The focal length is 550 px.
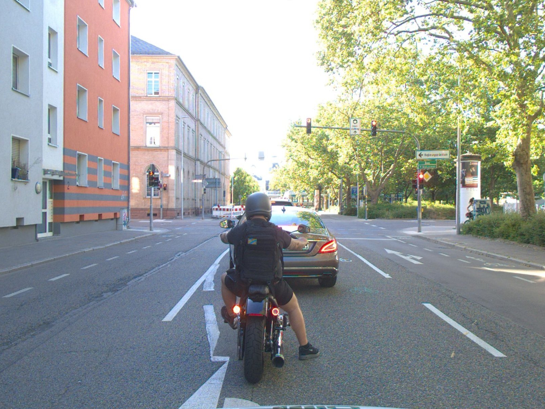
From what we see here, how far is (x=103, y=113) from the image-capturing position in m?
26.9

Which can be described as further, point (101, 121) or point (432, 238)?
point (101, 121)

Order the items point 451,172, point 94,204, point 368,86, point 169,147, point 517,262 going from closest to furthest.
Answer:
point 517,262, point 368,86, point 94,204, point 169,147, point 451,172

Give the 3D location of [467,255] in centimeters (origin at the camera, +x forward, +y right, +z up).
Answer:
(1727, 616, -153)

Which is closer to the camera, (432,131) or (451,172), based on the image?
(432,131)

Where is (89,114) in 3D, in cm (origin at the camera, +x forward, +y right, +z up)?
(2489, -820, 387)

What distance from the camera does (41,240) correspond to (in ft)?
66.2

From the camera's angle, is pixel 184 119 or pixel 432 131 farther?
pixel 184 119

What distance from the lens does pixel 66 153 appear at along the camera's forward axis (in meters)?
22.2

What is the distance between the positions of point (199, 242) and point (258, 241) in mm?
17176

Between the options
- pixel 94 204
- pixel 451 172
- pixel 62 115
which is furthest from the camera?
pixel 451 172

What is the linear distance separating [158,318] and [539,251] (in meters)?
13.8

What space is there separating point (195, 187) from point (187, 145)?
6.21 metres

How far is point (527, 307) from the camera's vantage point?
830cm

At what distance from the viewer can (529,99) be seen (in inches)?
815

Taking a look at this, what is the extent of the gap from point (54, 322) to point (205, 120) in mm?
60565

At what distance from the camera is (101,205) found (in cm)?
2657

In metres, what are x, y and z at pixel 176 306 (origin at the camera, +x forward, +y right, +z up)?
(8.29, -1.44, -1.46)

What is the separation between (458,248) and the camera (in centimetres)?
2063

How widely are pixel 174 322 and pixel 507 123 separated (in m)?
15.5

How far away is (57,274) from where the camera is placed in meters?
12.3

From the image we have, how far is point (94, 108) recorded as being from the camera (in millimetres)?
25510

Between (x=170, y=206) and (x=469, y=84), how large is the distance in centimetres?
2988
